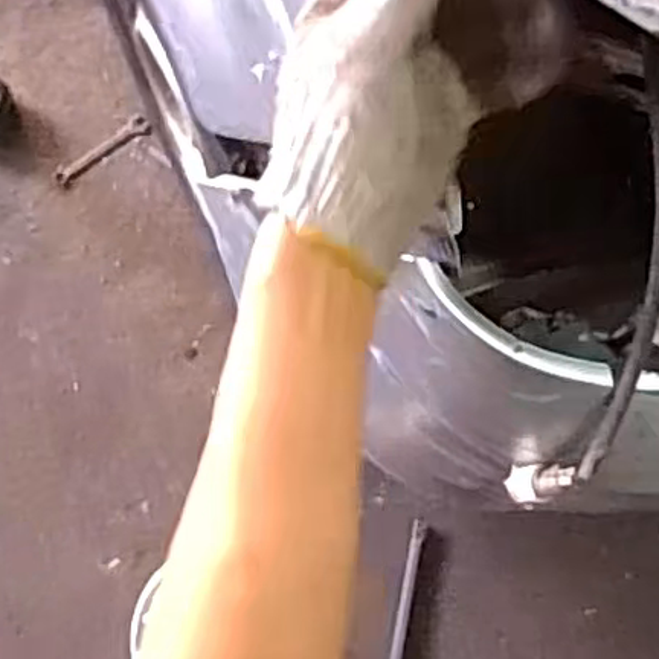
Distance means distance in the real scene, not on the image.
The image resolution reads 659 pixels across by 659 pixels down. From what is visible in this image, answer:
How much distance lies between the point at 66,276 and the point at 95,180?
0.177 m

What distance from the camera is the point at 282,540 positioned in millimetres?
352

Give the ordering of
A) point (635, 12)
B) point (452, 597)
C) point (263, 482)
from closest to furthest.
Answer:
point (635, 12) < point (263, 482) < point (452, 597)

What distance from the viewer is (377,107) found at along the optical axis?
1.098 ft

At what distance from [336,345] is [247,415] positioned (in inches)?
1.71

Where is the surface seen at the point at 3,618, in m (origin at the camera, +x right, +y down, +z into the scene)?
(-0.522, 0.463, 1.461)

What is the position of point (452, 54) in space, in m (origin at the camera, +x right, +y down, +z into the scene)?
(0.050, -0.114, 0.395)

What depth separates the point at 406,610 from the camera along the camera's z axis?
1.448 meters

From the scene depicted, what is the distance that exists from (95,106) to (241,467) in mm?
1411

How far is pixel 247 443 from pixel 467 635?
121.2 cm

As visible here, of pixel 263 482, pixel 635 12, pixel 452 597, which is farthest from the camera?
pixel 452 597

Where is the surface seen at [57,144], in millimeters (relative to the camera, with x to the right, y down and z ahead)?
(-470, -318, 1607)

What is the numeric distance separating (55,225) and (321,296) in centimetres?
132.4

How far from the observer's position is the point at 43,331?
1530mm

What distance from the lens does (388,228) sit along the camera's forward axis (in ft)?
1.189

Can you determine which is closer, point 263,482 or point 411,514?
point 263,482

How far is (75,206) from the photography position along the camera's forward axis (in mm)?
1588

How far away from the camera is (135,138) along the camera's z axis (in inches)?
63.84

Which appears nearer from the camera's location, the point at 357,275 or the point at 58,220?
the point at 357,275

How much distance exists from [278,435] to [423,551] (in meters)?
1.170

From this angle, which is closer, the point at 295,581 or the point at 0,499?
the point at 295,581

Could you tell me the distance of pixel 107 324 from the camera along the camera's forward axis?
5.037ft

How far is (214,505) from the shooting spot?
1.181 feet
